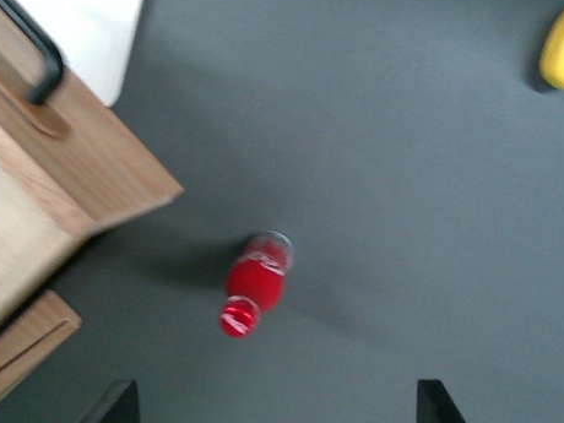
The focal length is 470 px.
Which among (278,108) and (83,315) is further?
(83,315)

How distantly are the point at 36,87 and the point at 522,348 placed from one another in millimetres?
563

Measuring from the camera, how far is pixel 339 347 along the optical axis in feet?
1.877

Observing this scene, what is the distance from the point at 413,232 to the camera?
1.748 ft

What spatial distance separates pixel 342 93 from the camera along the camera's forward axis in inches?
19.99

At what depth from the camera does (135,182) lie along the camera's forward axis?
0.311 meters

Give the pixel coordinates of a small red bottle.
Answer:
(249,289)

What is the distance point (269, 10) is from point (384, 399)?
0.475 m

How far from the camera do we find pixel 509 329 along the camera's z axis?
54.7 cm

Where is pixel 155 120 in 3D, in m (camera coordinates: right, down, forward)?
(-0.140, -0.100, 0.533)

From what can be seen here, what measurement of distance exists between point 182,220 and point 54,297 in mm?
190

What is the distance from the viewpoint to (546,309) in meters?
0.537

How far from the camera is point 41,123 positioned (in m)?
0.257

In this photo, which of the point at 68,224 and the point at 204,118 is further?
the point at 204,118

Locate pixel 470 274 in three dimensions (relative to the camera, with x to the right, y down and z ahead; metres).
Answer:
(0.219, 0.073, 0.537)

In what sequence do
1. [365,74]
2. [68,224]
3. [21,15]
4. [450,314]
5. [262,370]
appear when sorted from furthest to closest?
[262,370], [450,314], [365,74], [21,15], [68,224]

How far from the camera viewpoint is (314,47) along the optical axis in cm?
50.0

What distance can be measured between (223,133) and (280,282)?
0.606 feet
